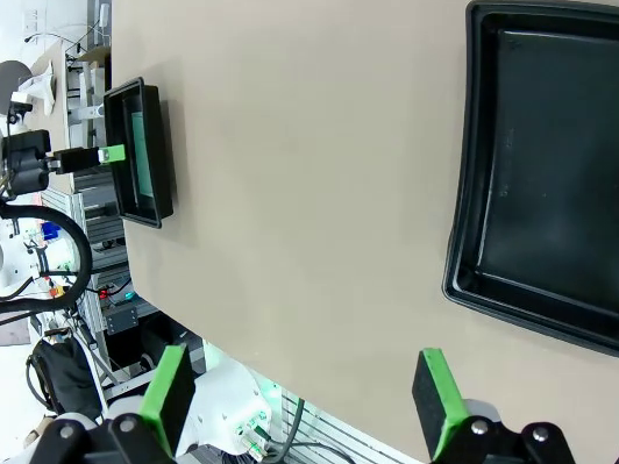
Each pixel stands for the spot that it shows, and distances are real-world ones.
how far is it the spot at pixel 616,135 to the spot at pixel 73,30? 341.6cm
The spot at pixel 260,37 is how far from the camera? 36.8cm
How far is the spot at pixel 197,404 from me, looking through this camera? 67.6cm
